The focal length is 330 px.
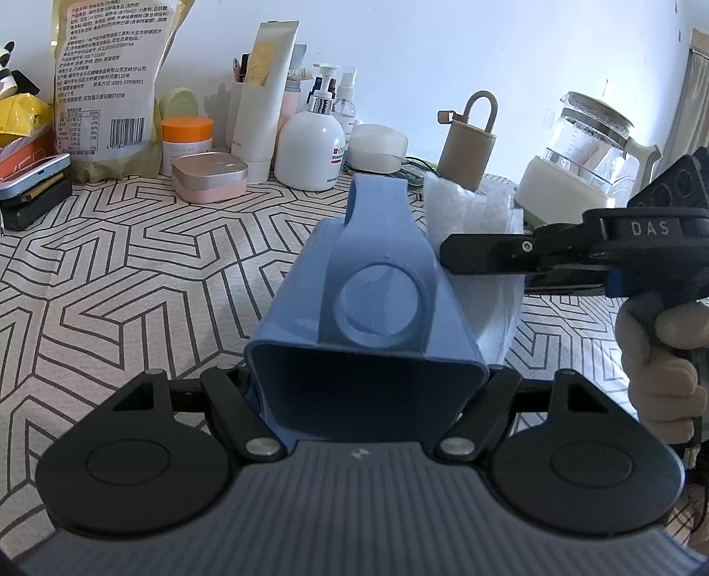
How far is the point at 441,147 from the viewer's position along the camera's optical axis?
599 mm

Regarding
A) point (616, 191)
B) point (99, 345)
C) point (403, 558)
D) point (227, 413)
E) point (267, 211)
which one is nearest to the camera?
point (403, 558)

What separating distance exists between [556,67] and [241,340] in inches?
36.24

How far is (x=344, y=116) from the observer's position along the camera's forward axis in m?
0.371

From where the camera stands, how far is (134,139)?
0.256 m

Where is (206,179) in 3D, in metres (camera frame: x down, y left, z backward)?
(-0.086, 0.133, -0.262)

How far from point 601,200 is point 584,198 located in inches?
1.22

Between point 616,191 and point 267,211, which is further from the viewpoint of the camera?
point 616,191

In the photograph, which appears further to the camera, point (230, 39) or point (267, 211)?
point (230, 39)

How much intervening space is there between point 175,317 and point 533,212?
0.462m

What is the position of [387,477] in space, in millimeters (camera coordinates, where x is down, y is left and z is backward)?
(37, -5, -52)

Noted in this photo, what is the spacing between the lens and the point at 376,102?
495 mm

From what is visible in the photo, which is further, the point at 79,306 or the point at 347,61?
the point at 347,61

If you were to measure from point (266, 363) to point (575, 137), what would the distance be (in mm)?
499

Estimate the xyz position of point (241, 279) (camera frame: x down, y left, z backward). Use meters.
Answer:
(0.002, 0.074, -0.203)

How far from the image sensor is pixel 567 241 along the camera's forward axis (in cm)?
10.3

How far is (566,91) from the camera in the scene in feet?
2.195

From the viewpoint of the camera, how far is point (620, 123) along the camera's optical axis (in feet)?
1.048

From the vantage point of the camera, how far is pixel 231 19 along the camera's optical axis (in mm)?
322

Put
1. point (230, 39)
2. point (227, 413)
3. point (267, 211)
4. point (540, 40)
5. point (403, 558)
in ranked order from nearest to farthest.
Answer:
point (403, 558) < point (227, 413) < point (267, 211) < point (230, 39) < point (540, 40)

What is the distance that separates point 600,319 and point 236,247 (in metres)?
0.359

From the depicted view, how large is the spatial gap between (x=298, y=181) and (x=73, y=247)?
231mm

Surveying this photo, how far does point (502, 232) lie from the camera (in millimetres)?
132
